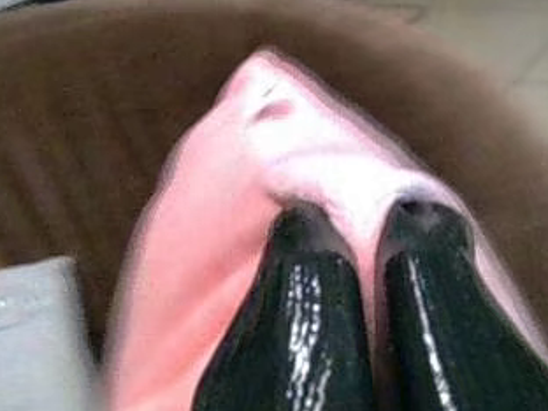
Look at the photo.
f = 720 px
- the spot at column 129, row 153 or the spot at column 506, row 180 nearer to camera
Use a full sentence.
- For the spot at column 129, row 153 versus the spot at column 506, row 180, closer to the camera is the spot at column 506, row 180.
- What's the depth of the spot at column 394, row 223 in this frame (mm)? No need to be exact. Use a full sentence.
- The camera is separated from the spot at column 394, row 223 by 86 millimeters.
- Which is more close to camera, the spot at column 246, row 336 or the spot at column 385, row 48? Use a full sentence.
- Checking the spot at column 246, row 336 against the spot at column 385, row 48, the one with less depth is the spot at column 246, row 336.
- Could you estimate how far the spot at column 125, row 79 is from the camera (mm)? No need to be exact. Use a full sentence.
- The estimated depth of the spot at column 125, row 79 from the camera is 666 millimeters.
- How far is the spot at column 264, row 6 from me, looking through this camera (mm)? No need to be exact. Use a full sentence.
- Measured from the camera, the spot at column 264, row 6 is 675 millimeters away.
